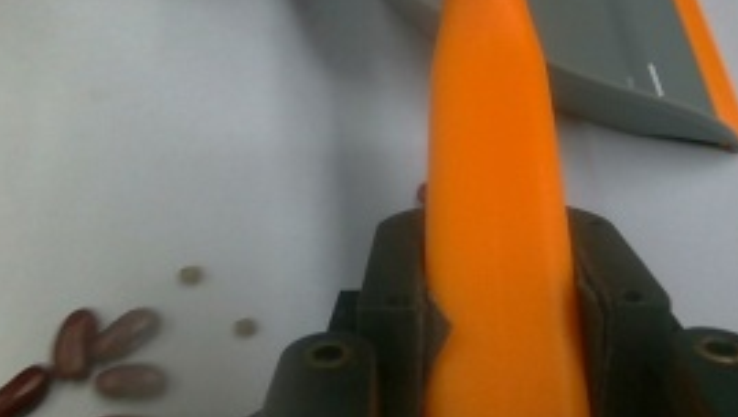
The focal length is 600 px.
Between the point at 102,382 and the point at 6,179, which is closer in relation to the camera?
the point at 102,382

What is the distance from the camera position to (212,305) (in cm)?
14.7

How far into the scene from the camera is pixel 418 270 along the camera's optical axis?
8.5 cm

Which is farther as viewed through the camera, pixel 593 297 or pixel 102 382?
pixel 102 382

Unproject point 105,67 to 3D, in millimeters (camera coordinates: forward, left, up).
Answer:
(182, 75, 41)

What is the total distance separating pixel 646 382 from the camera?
7.2cm

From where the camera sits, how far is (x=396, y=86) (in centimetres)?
18.9

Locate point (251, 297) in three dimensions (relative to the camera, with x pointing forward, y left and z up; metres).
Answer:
(0.149, 0.028, -0.022)

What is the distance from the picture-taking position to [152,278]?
0.491ft

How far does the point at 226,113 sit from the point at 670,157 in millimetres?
139

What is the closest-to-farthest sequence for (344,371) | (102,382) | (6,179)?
(344,371) → (102,382) → (6,179)

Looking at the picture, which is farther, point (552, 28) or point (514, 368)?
point (552, 28)

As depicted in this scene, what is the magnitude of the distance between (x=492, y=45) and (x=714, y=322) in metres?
0.12

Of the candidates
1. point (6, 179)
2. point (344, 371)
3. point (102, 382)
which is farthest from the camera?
point (6, 179)

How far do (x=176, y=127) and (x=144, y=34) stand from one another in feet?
0.12

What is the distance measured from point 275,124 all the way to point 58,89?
0.06 m

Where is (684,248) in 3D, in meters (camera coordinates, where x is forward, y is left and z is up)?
(0.168, -0.094, -0.012)

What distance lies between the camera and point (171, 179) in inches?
6.48

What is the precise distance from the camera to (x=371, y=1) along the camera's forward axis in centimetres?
20.7

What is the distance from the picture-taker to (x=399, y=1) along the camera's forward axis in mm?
192

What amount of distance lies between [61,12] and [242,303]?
11.1cm

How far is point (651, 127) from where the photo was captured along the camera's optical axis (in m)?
0.18

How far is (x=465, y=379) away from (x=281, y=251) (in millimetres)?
88
